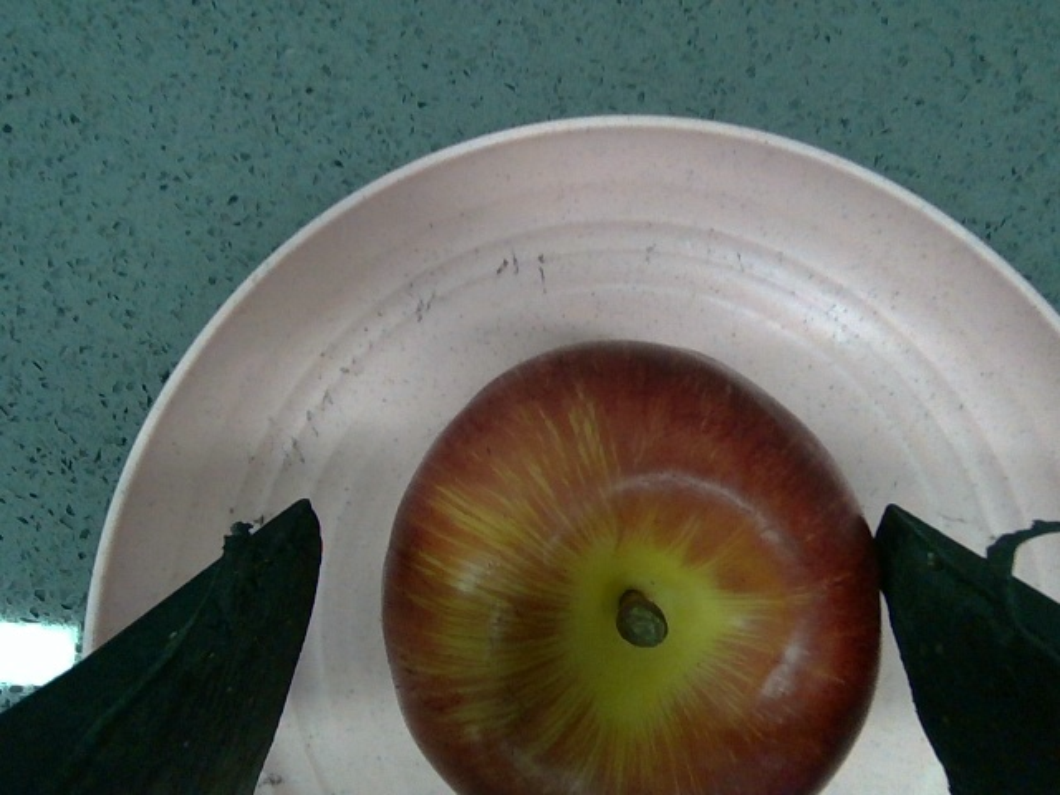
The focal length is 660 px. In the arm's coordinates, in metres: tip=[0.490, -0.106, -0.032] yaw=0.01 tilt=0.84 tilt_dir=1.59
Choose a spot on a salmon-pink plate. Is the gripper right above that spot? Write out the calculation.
Salmon-pink plate: at (734, 244)
Going straight down, the gripper lands at: (596, 527)
Error right in the image ≈ 0.039 m
Error up in the image ≈ 0.074 m
Image right, in the arm's axes = (cos(yaw), sin(yaw)) = (cos(0.01), sin(0.01)) = (1.000, 0.010)
Image up, in the arm's axes = (-sin(yaw), cos(yaw)) = (-0.010, 1.000)
Move = error right × image right + error up × image up = 0.039 × (1.000, 0.010) + 0.074 × (-0.010, 1.000) = (0.038, 0.074) m
New position = tip + move = (0.490, -0.106) + (0.038, 0.074) = (0.528, -0.032) m
Length of the move = √(0.038² + 0.074²) = 0.083 m
Lined up (within 0.02 m)? 0.083 ≥ 0.02, so no
